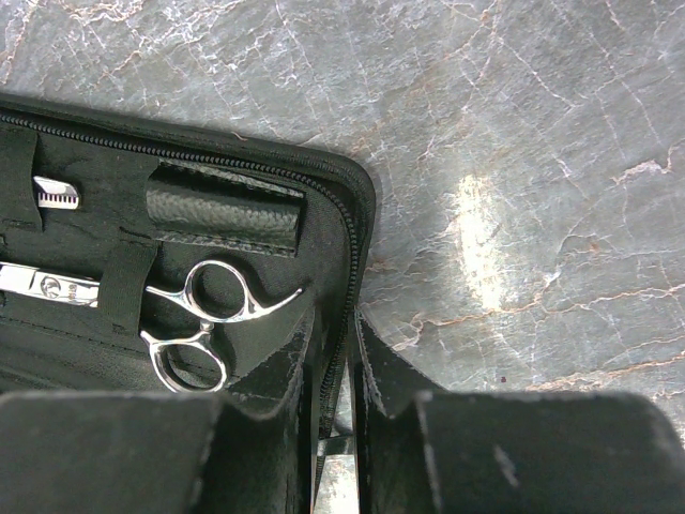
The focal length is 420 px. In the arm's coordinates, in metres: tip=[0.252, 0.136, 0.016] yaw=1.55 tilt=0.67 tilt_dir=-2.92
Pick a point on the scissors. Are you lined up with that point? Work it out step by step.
Scissors: at (27, 281)
Spot straight below the gripper: (335, 316)
Gap right in the picture ≈ -0.120 m
Gap up in the picture ≈ 0.010 m
Picture right, in the arm's axes = (cos(yaw), sin(yaw)) = (cos(1.55), sin(1.55)) = (0.021, 1.000)
Picture up, in the arm's axes = (-sin(yaw), cos(yaw)) = (-1.000, 0.021)
Move = gap right × picture right + gap up × picture up = -0.120 × (0.021, 1.000) + 0.010 × (-1.000, 0.021) = (-0.013, -0.120) m
New position = tip + move = (0.252, 0.136) + (-0.013, -0.120) = (0.239, 0.016) m
Distance to move = √((-0.013)² + (-0.120)²) = 0.121 m
Lined up (within 0.02 m)? 0.121 ≥ 0.02, so no
